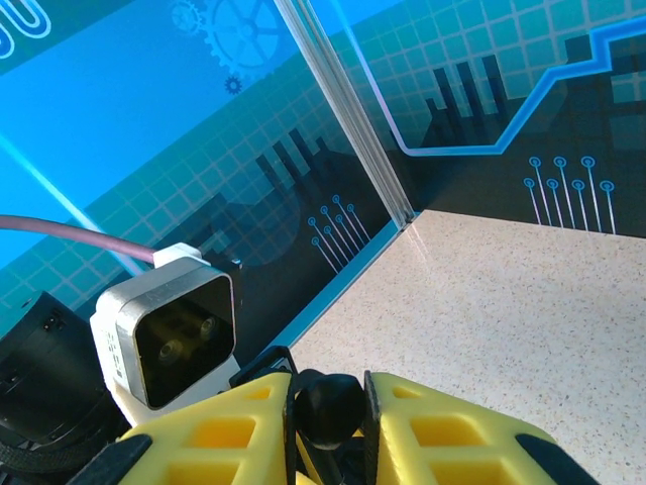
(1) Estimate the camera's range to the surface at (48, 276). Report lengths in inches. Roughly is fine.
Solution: 23 in or so.
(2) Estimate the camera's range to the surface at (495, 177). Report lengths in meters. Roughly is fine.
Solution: I'd estimate 0.67 m.
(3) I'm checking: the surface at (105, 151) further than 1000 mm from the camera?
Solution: No
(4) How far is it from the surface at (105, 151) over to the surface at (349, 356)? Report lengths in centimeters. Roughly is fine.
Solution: It comes to 51 cm.
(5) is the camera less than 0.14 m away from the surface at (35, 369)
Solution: No
